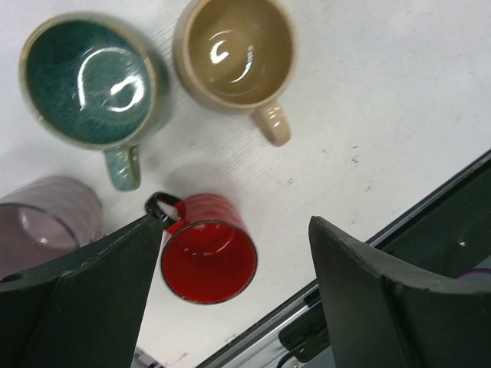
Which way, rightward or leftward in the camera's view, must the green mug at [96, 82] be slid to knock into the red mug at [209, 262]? rightward
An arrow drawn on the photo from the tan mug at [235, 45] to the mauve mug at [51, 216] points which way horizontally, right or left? left
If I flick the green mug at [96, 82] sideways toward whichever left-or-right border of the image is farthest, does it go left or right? right
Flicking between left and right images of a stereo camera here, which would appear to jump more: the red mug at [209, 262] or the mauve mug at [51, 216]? the mauve mug
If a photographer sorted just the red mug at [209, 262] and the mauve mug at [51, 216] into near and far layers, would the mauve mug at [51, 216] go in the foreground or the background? the foreground
